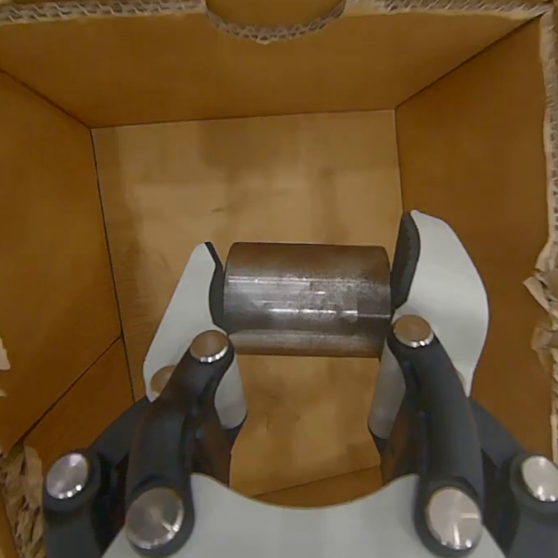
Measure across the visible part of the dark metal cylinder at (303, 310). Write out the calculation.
Physical span: about 3.2 cm
Opposite edges: (302, 356), (305, 243)
Span in the image = sqrt((305 - 302)^2 + (356 - 243)^2) = 113 px
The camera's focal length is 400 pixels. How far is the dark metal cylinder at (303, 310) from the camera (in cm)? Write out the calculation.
Distance = focal length * physical span / span in the image = 400 * 3.2 / 113 = 11.3 cm
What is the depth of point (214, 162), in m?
0.29
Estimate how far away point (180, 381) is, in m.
0.08
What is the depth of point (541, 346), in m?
0.18
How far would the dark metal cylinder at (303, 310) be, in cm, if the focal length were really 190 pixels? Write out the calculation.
Distance = focal length * physical span / span in the image = 190 * 3.2 / 113 = 5.4 cm
